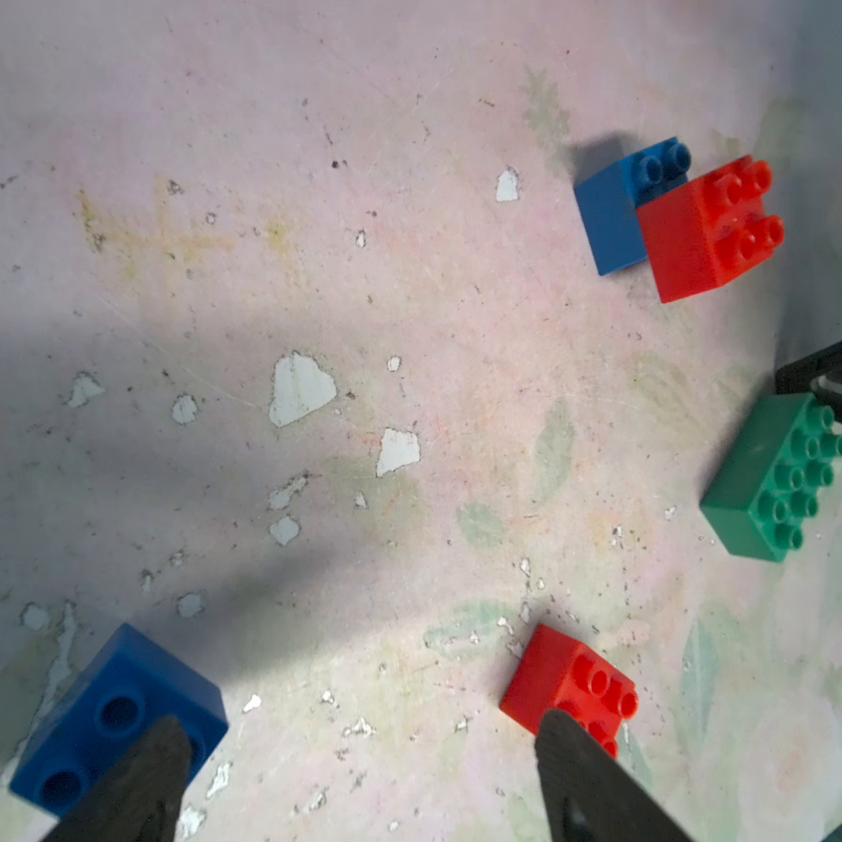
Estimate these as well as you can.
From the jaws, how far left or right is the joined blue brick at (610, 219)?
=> right by 0.086 metres
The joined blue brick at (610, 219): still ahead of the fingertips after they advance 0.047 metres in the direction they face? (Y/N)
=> Y
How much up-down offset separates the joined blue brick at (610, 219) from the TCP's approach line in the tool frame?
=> up by 0.081 metres
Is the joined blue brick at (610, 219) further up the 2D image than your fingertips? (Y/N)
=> Y
